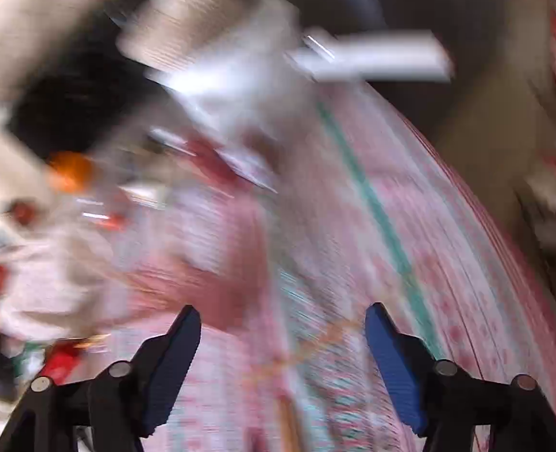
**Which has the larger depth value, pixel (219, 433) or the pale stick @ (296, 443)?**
pixel (219, 433)

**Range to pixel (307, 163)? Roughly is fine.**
42 cm

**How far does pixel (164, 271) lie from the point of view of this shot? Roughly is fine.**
31 cm

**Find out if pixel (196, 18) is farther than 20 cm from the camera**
yes

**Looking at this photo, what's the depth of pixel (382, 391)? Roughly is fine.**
23 cm

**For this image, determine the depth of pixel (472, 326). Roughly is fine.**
22 cm

